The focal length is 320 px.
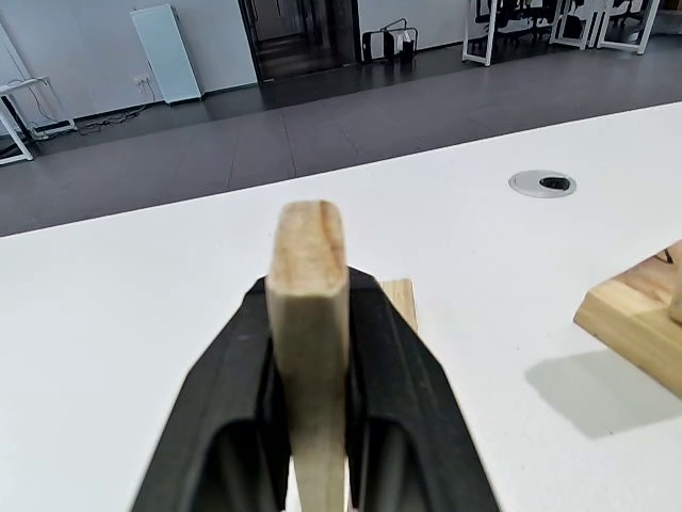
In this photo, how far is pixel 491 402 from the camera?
183 millimetres

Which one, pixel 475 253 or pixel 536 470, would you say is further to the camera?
pixel 475 253

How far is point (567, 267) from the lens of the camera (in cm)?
26.5

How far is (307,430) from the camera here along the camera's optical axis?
6.9 centimetres

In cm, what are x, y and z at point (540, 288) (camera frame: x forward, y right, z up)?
(24.9, 15.6, -1.5)

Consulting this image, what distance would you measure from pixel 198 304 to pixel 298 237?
26.1 cm

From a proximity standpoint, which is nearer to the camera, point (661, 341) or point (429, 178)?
point (661, 341)

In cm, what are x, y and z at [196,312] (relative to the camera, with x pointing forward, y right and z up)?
(28.7, -12.6, -3.8)

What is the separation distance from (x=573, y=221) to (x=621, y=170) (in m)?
0.142

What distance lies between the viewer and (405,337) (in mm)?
64

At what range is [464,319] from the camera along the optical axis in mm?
234

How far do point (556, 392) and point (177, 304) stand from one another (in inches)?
11.78

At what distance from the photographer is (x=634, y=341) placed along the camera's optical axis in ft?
0.605

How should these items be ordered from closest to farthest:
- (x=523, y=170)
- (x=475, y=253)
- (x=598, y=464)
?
(x=598, y=464)
(x=475, y=253)
(x=523, y=170)

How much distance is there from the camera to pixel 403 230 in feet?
1.131

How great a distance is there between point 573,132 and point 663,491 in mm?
499

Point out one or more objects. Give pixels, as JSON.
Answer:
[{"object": "round cable port", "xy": [540, 184]}]

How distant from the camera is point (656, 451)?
0.152m
